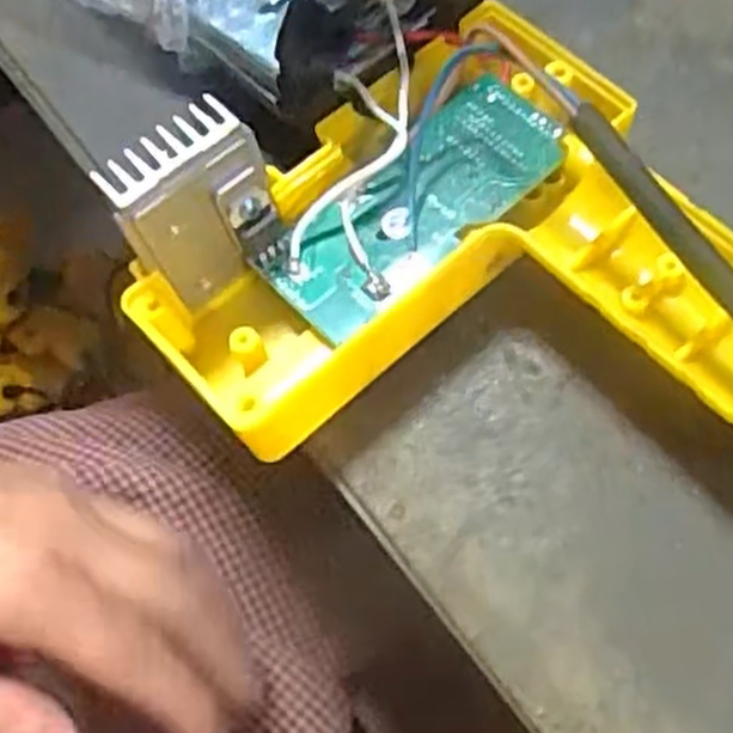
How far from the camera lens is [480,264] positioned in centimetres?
20.9

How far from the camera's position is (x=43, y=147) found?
118.3 cm

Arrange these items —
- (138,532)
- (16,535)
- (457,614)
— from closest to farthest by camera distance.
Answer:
(457,614) < (16,535) < (138,532)

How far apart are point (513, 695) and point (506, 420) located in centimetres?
6.0

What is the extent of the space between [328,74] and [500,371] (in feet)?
0.27

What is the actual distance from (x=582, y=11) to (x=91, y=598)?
0.22 m

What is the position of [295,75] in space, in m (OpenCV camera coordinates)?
(-0.016, -0.067, 0.222)

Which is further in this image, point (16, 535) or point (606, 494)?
point (16, 535)

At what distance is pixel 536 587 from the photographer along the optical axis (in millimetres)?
196

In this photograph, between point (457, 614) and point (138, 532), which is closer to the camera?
point (457, 614)

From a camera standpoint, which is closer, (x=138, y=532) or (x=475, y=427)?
(x=475, y=427)

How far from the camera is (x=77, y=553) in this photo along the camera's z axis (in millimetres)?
284

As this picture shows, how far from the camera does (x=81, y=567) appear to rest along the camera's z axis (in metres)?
0.28

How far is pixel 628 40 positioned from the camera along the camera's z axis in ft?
0.83

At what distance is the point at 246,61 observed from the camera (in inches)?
9.16

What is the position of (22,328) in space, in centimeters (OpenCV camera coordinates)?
(-34.8, -3.9, 102.2)

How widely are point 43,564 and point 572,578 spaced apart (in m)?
0.15

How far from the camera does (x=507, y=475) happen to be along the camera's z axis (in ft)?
0.68

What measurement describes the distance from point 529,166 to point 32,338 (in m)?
0.90

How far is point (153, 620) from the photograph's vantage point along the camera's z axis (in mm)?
291

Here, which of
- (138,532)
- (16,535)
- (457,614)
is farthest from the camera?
(138,532)

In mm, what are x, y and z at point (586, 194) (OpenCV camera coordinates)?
(52, -41, 218)

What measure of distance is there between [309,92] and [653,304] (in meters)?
0.10
